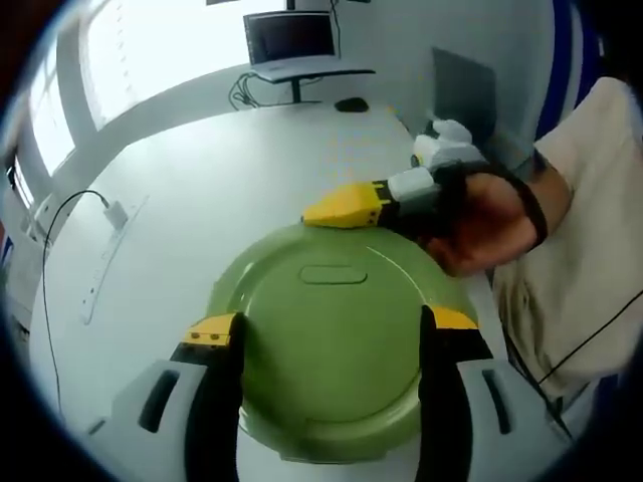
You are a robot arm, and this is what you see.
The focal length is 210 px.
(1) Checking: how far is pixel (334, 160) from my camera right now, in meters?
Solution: 0.353 m
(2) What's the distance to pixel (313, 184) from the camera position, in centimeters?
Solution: 30.8 cm
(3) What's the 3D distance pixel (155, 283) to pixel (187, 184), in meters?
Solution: 0.211 m
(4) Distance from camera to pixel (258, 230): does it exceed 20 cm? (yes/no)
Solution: Yes
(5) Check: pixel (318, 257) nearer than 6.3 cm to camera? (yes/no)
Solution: No
